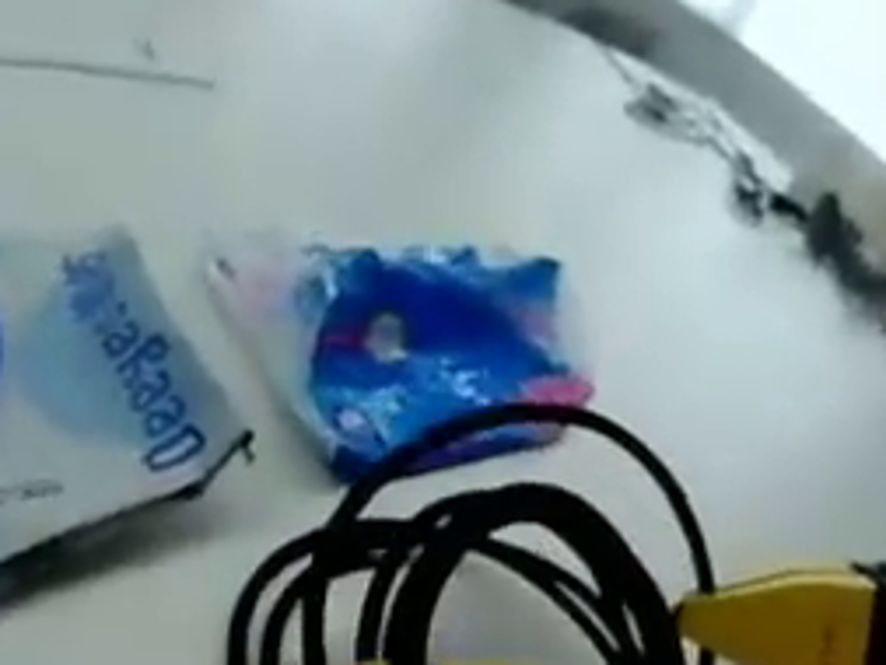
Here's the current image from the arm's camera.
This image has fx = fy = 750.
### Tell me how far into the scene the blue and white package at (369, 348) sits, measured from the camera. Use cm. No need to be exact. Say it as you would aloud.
twenty-five centimetres

